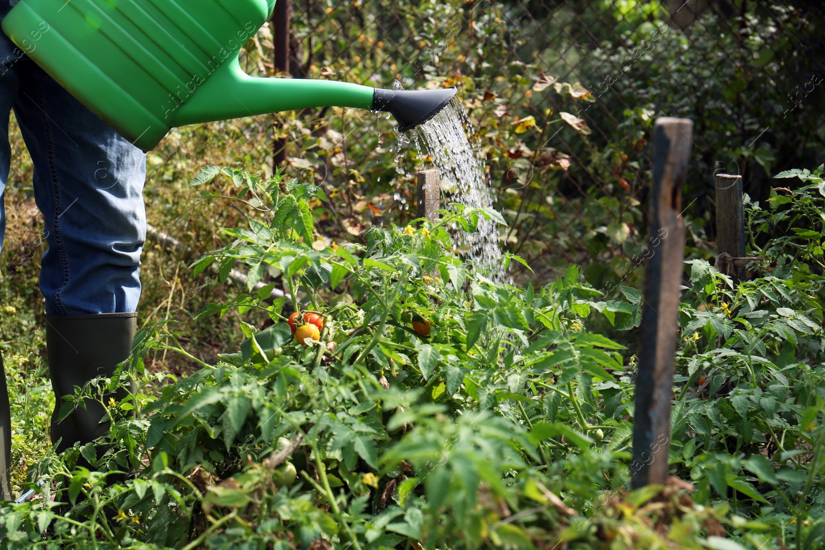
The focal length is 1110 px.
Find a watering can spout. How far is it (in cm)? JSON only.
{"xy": [300, 95], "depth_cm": 180.6}
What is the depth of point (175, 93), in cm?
178.6
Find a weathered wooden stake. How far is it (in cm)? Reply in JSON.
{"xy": [660, 302], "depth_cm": 127.4}
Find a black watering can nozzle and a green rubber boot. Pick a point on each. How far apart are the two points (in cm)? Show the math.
Black watering can nozzle: pixel (412, 104), depth ≈ 181.1 cm
Green rubber boot: pixel (84, 364), depth ≈ 193.9 cm
Offset in the image plane ≈ 71.7 cm
Depth offset = 193.9 - 181.1 = 12.8 cm
Total distance = √(offset in the image plane² + depth offset²) = √(71.7² + 12.8²) = 72.8 cm
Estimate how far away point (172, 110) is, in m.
1.797
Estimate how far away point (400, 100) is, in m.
1.804
